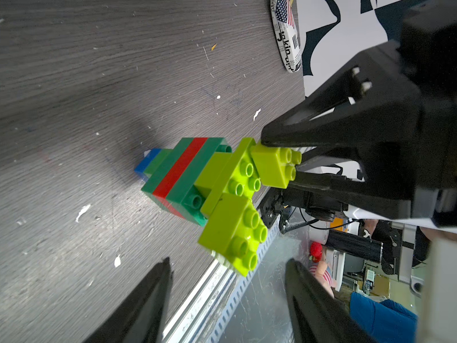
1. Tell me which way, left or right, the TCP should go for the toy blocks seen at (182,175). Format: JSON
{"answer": "left"}
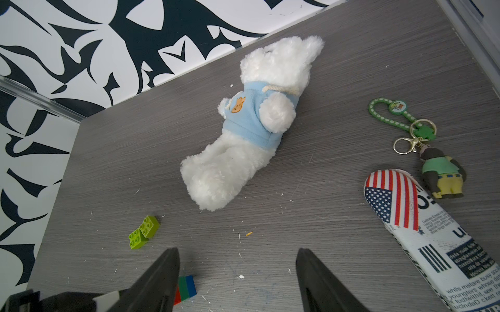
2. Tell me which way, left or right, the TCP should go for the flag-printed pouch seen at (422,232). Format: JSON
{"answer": "right"}
